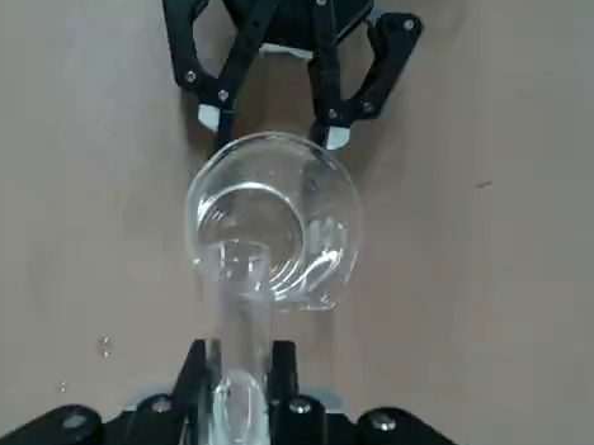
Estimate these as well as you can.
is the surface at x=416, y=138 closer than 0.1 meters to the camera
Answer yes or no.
no
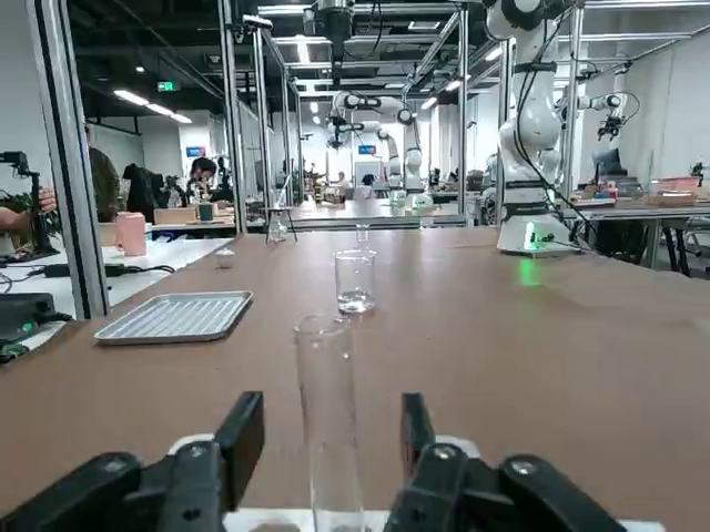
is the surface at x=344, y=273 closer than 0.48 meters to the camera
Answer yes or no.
no
